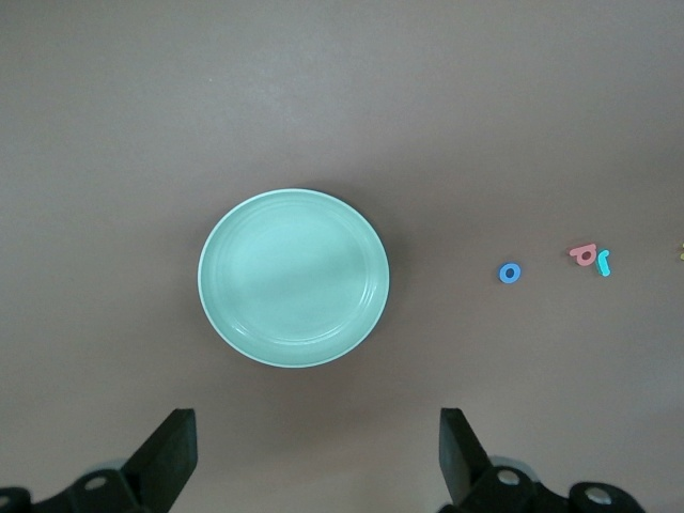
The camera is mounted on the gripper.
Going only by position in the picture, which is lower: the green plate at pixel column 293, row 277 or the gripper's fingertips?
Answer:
In the picture, the gripper's fingertips appear lower than the green plate at pixel column 293, row 277.
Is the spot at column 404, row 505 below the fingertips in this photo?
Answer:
Yes.
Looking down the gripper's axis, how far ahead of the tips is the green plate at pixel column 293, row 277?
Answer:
It's 28.9 centimetres.
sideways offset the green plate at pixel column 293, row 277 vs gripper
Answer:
Maybe 4.7 centimetres to the left.
